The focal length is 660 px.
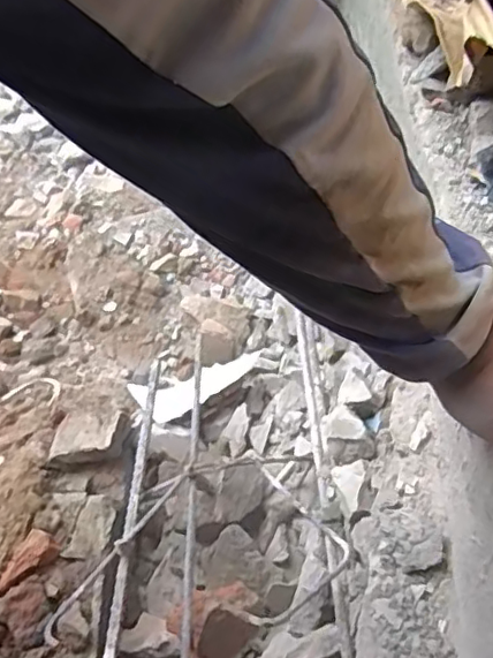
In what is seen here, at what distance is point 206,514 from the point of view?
2.884 feet

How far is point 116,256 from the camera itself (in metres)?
1.374

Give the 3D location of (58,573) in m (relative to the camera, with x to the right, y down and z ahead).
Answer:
(-0.221, 0.296, 0.852)

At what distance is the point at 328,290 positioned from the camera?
316 mm

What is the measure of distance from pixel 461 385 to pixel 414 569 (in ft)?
0.895

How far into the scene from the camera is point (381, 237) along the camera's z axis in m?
0.290

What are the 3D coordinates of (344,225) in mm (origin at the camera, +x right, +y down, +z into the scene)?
(43, -44, 277)

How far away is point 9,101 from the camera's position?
171.5 centimetres

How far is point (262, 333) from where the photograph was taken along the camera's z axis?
1.212 meters

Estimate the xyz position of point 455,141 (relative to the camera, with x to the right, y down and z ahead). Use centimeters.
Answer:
(16.9, -15.1, 51.0)

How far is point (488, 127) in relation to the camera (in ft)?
1.555

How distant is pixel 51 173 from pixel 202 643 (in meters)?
1.134

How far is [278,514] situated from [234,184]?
0.738 meters

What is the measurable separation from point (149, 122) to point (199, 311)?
3.456 ft

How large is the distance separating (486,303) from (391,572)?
340 mm

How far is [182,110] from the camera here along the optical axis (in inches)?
8.59

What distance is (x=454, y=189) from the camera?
0.487m
